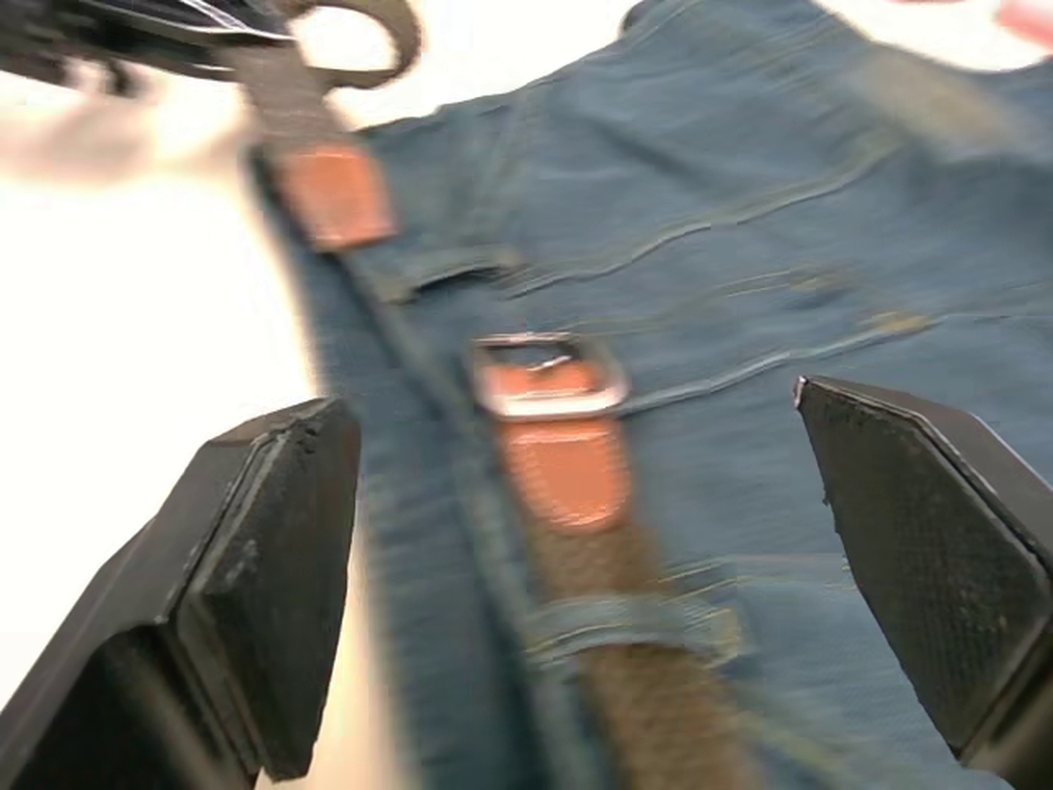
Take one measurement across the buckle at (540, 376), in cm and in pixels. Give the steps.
Actual size ≈ 4.9 cm
Endpoints: (473, 376), (626, 376)
Apparent size = 626 - 473 = 153 px
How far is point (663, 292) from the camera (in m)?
0.231
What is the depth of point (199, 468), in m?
0.070
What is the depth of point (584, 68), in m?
0.351
